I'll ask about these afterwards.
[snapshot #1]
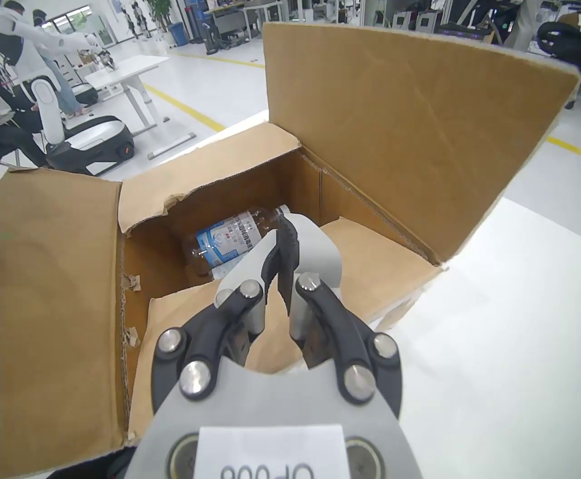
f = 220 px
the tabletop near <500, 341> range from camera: 9 inches
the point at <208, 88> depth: 110 inches
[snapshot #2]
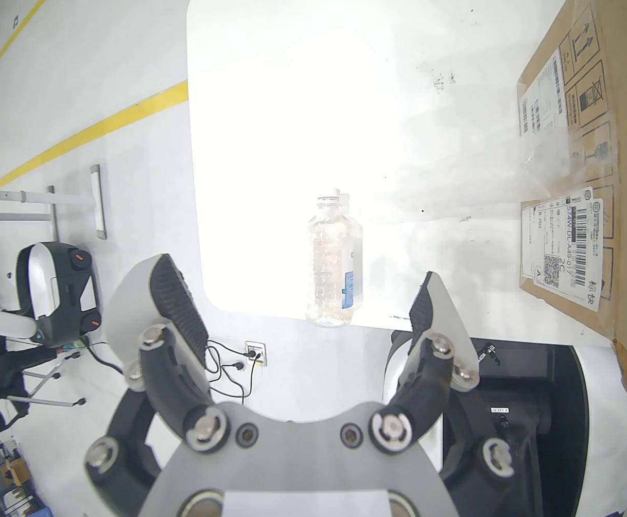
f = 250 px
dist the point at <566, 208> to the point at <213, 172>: 18 inches
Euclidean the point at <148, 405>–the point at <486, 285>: 14 inches
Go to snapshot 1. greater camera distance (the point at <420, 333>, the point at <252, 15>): the point at <252, 15>
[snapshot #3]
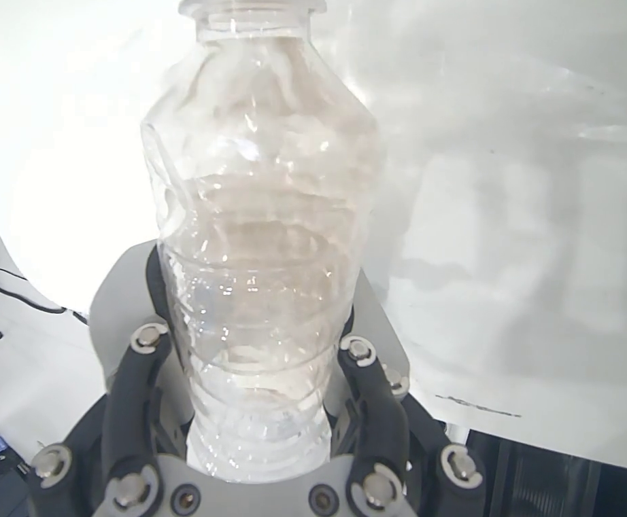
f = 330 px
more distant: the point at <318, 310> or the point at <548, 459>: the point at <548, 459>
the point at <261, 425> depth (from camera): 4 inches
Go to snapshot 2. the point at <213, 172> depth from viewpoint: 17 inches
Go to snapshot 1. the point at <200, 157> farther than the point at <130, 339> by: 4 inches
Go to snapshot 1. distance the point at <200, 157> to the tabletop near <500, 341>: 18 inches
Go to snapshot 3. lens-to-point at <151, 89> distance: 5 inches
